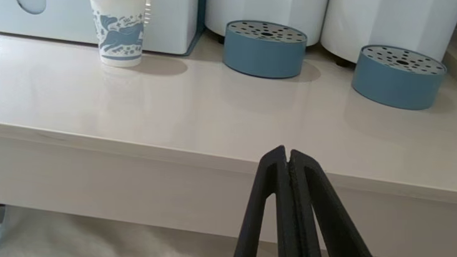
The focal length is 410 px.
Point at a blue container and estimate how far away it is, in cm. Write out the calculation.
Location: (398, 80)
Endpoints: (356, 66), (439, 88)
Apparent size = √((439 - 356)² + (88 - 66)²) = 86 px
Actual size ≈ 11.2 cm
Depth = focal length · actual size / apparent size = 410 · 11.2 / 86 = 53.4 cm
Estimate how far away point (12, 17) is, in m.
0.563
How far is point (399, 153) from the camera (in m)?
0.432
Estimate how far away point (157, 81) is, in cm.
51.1
